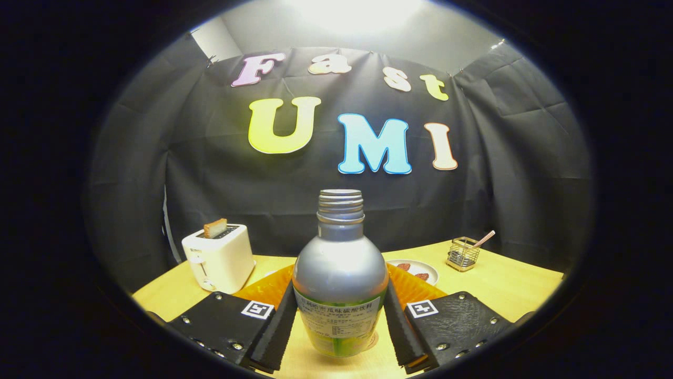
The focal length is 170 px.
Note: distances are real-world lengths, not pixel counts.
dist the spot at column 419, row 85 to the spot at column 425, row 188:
733 millimetres
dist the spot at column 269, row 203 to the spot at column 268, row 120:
386 millimetres
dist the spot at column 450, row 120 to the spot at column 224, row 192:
1242 millimetres
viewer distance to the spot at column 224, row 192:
575 millimetres
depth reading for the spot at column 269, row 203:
609 millimetres
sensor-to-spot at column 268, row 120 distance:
597 millimetres
